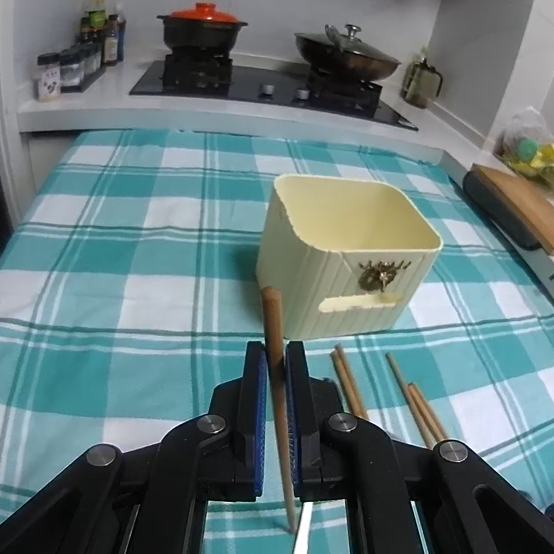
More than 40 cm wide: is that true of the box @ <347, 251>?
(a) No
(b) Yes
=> (a)
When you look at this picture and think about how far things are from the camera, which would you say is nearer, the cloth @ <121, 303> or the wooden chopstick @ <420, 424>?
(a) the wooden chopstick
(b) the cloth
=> (a)
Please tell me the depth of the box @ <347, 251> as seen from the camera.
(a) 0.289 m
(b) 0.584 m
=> (a)
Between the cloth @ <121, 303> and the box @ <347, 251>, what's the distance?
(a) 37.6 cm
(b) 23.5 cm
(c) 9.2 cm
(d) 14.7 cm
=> (b)
